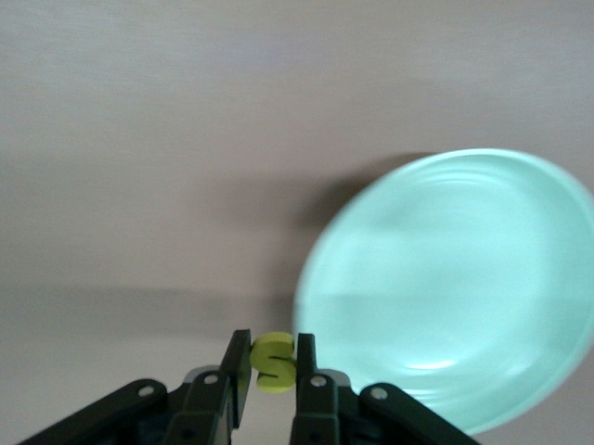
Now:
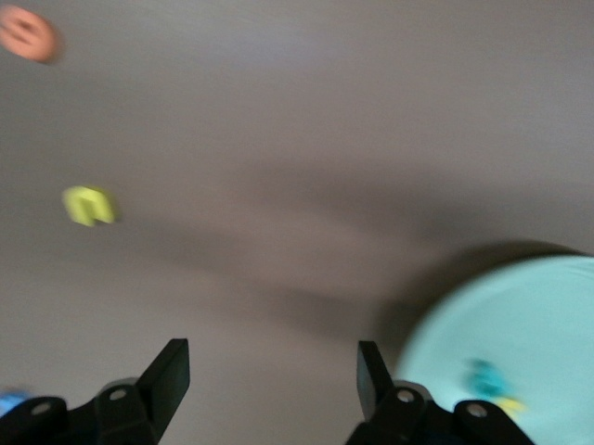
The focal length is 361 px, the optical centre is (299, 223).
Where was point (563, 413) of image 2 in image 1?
[493, 340]
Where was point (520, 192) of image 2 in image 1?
[377, 103]
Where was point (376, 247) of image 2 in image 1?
[240, 199]
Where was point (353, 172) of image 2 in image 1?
[188, 118]
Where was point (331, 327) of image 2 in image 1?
[219, 306]
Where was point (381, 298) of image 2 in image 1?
[264, 258]
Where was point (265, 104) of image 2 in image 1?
[62, 55]
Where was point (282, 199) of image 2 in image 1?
[117, 166]
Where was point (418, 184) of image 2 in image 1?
[265, 117]
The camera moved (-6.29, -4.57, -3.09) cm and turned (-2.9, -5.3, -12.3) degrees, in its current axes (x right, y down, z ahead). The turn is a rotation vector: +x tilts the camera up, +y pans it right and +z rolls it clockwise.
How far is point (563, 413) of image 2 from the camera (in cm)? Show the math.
Match in image 1: (493, 340)
Lens distortion: small
With the camera's turn undone = (493, 340) rotated by (2.9, 5.3, 12.3) degrees = (505, 369)
Parallax in x = 505 - 563 = -58 px
Pixels from centre = 505 - 299 = 206 px
Depth = (focal length * move right - pixels from centre * move ahead) / parallax = (361 * (-6.29) - 206 * (-3.09)) / (-58) = (-2270.69 - (-636.54)) / (-58) = -1634.15 / (-58) = 28.2 cm
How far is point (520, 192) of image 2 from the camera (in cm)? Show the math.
Match in image 1: (377, 103)
Lens distortion: small
With the camera's turn undone = (377, 103) rotated by (2.9, 5.3, 12.3) degrees = (441, 103)
Parallax in y = 103 - 192 = -89 px
Pixels from centre = 103 - 223 = -120 px
Depth = (focal length * move down - pixels from centre * move ahead) / parallax = (361 * (-4.57) - (-120) * (-3.09)) / (-89) = (-1649.77 - 370.8) / (-89) = -2020.57 / (-89) = 22.7 cm
